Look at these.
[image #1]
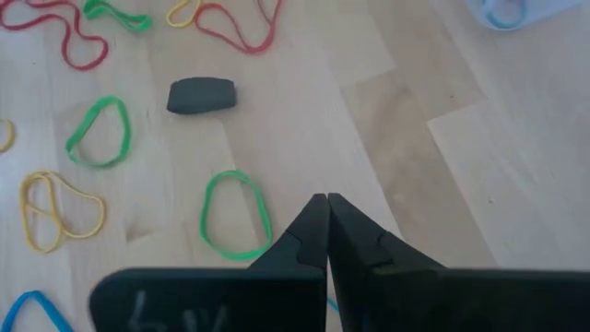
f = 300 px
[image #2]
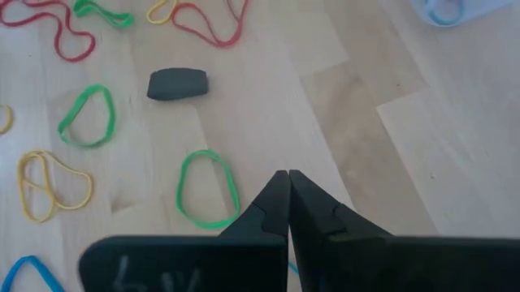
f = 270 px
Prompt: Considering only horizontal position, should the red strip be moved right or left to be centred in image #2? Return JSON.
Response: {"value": "right"}

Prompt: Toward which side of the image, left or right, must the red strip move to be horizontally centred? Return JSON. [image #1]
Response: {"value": "right"}

